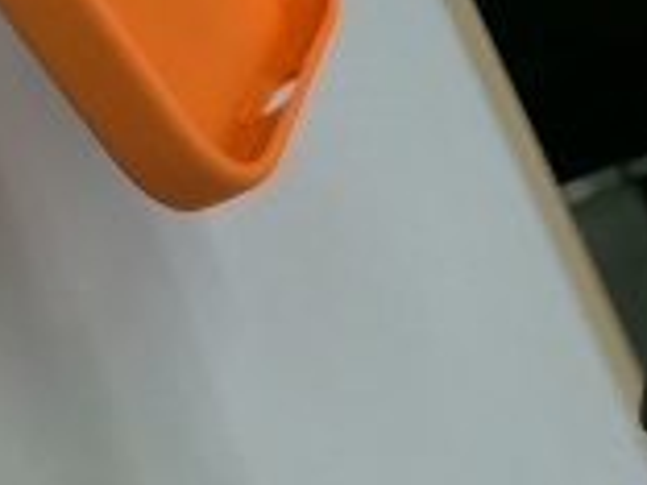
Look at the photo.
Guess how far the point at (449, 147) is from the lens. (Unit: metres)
0.351 metres
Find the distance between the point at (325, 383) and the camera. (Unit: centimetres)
23.9 centimetres
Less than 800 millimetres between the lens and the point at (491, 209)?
yes
